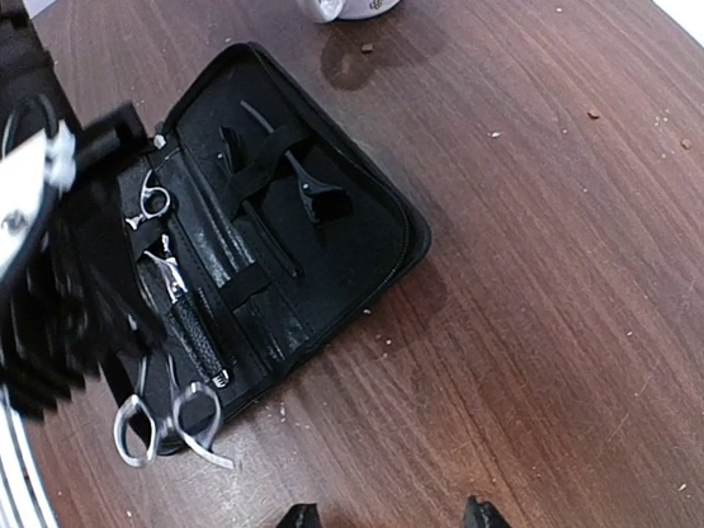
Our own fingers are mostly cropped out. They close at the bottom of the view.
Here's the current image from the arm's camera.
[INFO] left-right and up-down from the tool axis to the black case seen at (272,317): Left: 6.7 centimeters and down: 2.3 centimeters
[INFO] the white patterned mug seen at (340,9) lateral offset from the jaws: Left: 3.7 centimeters
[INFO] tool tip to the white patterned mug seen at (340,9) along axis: 29.3 centimeters
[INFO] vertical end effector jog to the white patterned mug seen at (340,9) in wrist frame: Up: 17.7 centimeters
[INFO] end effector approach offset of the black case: 15.4 centimeters
